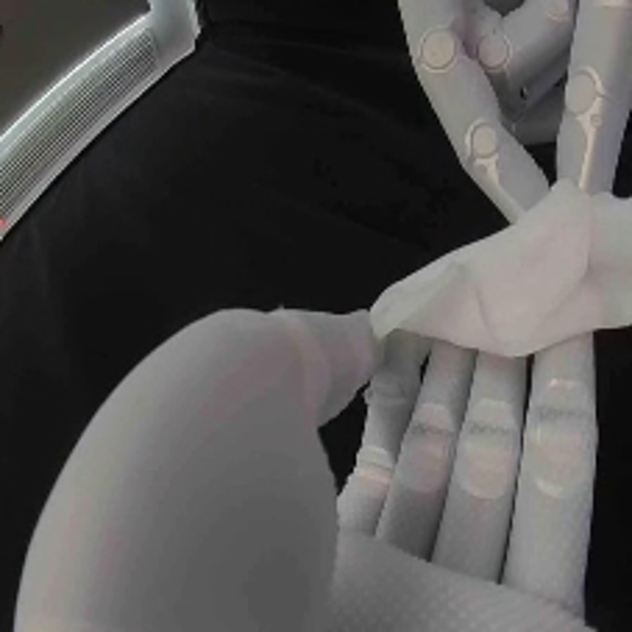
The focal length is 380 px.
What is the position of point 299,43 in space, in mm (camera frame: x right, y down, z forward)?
(-52, -846, 1333)

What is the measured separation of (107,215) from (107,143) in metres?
0.347

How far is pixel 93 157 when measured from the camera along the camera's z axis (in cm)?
119.9

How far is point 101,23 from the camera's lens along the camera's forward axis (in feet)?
3.695

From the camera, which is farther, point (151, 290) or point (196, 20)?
point (196, 20)

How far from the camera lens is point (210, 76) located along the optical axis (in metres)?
1.337

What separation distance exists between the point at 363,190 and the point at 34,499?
1.007m

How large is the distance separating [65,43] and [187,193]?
28.38 inches

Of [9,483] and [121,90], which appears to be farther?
[121,90]

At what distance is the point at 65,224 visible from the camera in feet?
3.457

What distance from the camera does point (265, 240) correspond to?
92.9cm

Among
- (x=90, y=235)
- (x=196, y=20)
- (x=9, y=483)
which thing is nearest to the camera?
(x=9, y=483)

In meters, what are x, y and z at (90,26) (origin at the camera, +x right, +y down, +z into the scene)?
(-0.803, -0.878, 1.097)

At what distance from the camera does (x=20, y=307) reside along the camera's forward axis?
3.010ft

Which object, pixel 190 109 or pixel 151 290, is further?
pixel 190 109

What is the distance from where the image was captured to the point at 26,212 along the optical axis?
110.1 cm

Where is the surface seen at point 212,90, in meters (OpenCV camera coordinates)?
(-0.369, -0.676, 1.287)

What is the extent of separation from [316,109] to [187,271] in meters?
0.593

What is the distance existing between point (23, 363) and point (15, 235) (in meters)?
0.491

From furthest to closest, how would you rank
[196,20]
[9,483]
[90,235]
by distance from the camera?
[196,20], [90,235], [9,483]

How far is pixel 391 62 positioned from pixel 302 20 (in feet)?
1.225

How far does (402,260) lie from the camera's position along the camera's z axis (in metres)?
0.858

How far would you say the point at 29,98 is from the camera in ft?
3.312
